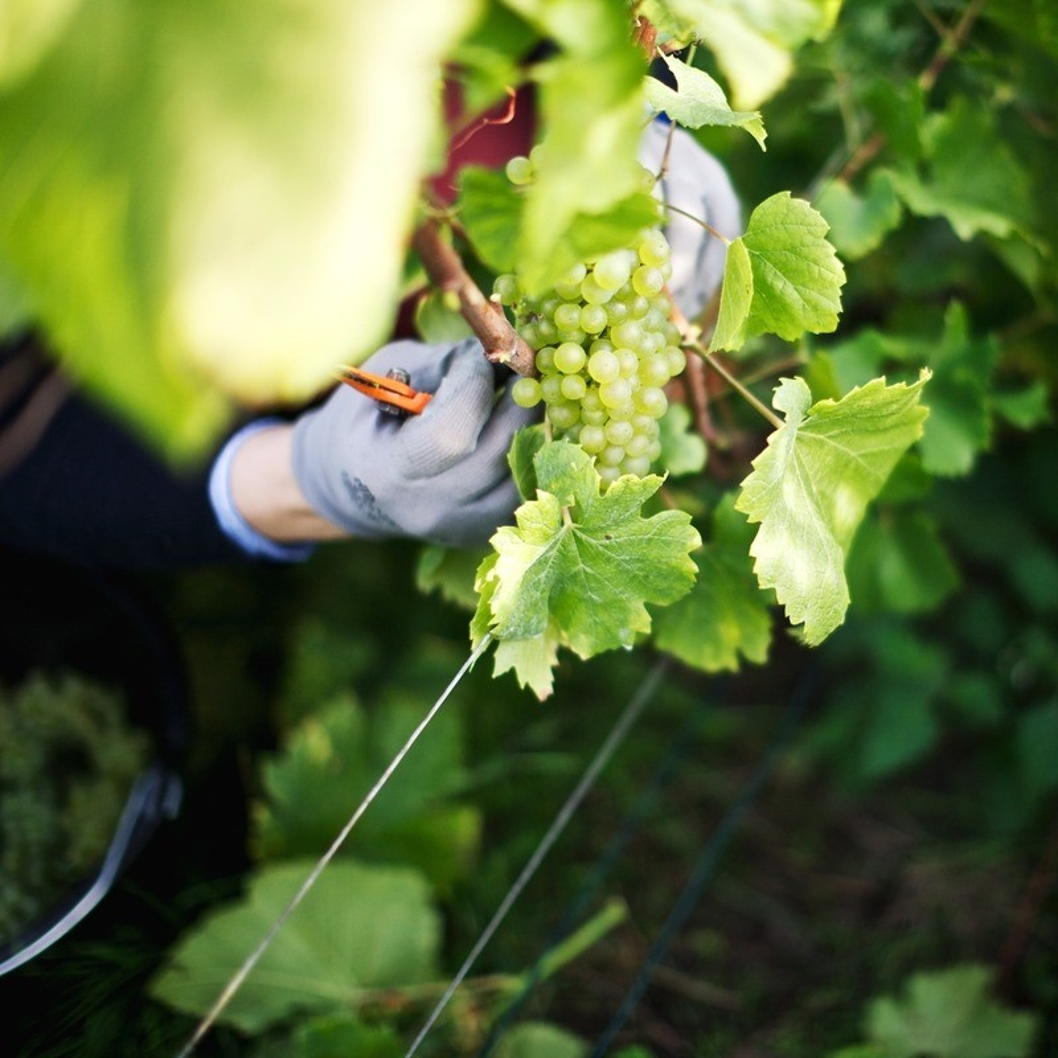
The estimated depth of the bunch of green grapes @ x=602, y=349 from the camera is 63 cm.
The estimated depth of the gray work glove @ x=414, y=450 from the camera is 69 cm.
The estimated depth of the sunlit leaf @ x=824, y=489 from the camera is 69 cm.
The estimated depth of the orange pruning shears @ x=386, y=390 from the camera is 68 cm.
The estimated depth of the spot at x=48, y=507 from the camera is 93 cm.
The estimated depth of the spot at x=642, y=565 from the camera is 65 cm.
